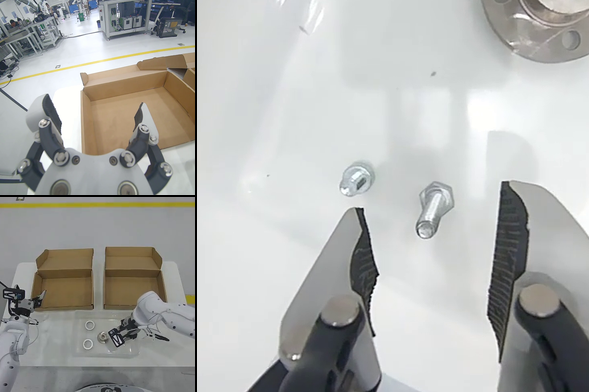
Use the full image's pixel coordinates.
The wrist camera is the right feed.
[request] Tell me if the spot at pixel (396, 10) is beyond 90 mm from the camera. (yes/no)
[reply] yes
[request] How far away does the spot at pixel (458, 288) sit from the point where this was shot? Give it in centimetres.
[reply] about 18.4 cm
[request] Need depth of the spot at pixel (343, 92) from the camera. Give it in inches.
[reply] about 6.6 in
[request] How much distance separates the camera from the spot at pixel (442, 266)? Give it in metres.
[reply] about 0.182 m
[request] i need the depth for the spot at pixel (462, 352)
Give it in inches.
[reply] about 7.7 in
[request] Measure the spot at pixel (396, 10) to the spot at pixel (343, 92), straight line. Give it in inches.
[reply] about 1.5 in
